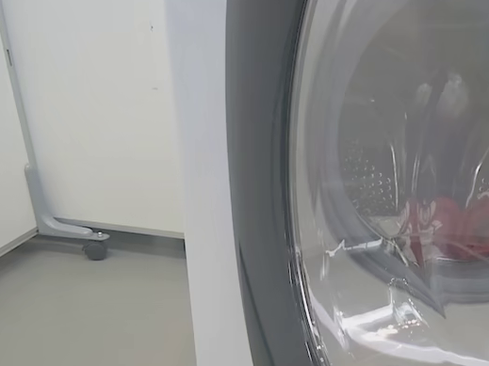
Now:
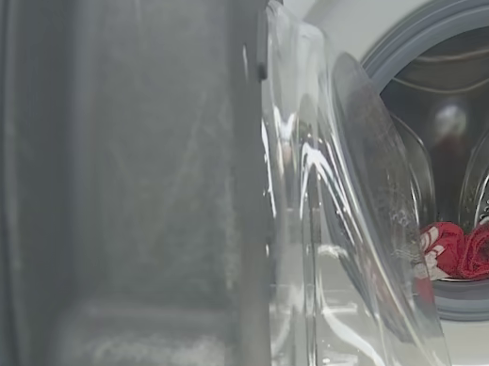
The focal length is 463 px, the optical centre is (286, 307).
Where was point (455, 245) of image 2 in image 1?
[451, 221]
